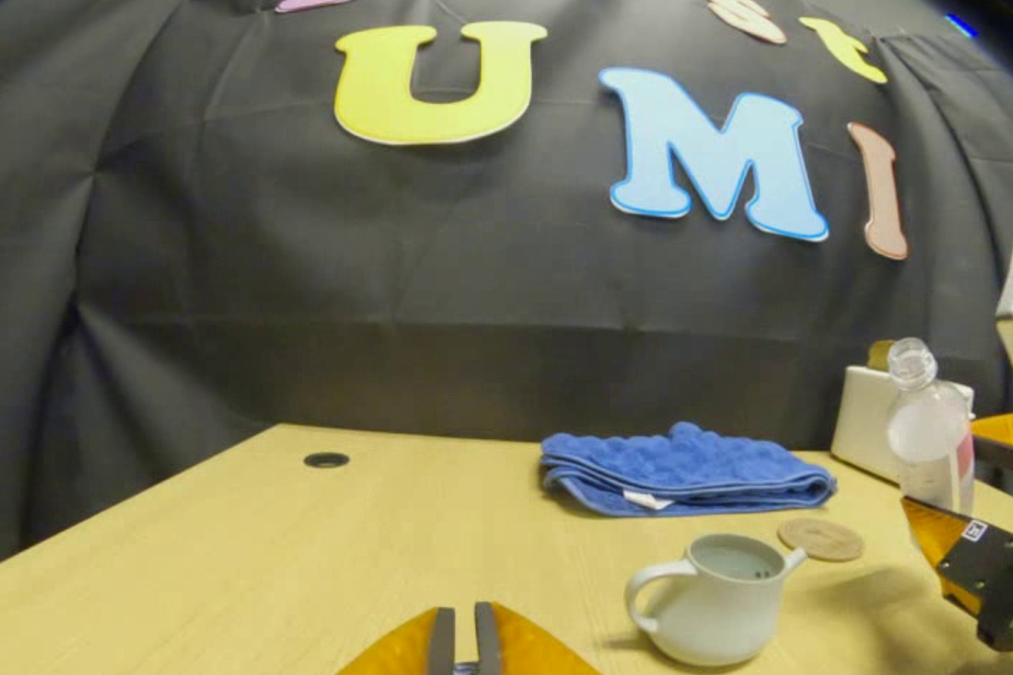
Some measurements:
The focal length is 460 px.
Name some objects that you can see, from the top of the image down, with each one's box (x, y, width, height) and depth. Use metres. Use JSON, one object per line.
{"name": "yellow letter U", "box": [334, 22, 212, 123], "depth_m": 0.560}
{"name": "blue letter M", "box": [600, 68, 228, 173], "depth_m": 0.550}
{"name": "blue towel", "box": [539, 422, 298, 94], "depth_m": 0.477}
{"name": "round wooden coaster", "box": [777, 517, 86, 44], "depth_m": 0.329}

